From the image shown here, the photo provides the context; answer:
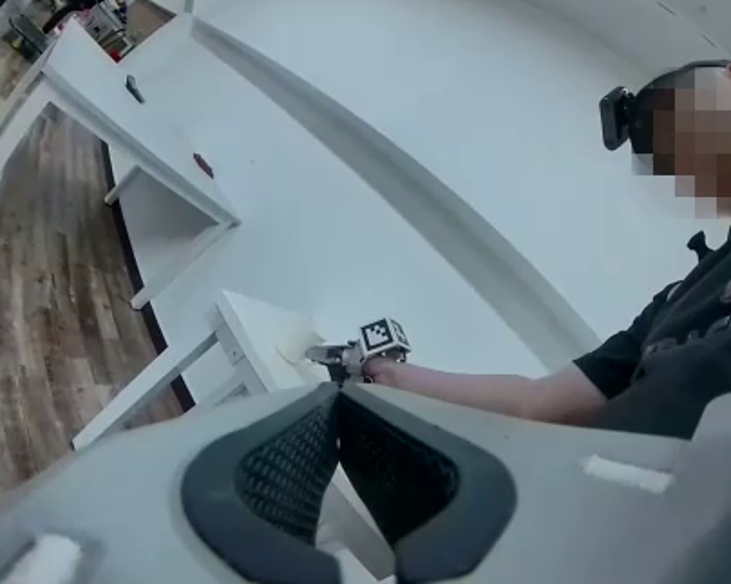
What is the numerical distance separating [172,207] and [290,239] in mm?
786

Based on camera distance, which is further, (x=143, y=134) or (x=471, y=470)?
(x=143, y=134)

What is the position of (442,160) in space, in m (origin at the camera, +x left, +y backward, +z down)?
(-0.308, -0.978, -0.503)

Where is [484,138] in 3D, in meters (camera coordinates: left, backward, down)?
(-0.499, -0.979, -0.608)

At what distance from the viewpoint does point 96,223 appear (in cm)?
113.6

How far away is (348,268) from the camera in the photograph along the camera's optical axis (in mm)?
1097

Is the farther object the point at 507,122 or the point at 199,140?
the point at 199,140

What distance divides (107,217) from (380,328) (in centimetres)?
188.0

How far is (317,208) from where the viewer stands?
3.829ft

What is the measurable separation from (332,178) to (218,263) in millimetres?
676

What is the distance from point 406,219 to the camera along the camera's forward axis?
3.639ft

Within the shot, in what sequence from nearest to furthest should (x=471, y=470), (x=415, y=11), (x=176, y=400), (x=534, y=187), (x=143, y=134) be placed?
(x=471, y=470) → (x=143, y=134) → (x=534, y=187) → (x=176, y=400) → (x=415, y=11)

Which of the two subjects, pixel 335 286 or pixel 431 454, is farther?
pixel 335 286

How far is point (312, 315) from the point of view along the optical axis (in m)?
1.077

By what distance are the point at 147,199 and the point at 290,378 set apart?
5.198 feet

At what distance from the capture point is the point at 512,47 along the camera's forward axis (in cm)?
106.2

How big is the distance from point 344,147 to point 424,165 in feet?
1.512

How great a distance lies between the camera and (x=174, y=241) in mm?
1215

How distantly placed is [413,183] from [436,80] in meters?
0.546

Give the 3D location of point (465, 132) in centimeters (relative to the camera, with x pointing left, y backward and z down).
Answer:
(-42.9, -99.3, -63.9)

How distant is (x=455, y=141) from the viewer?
0.988m

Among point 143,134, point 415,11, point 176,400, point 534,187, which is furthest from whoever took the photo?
point 415,11

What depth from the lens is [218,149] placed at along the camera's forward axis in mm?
1314
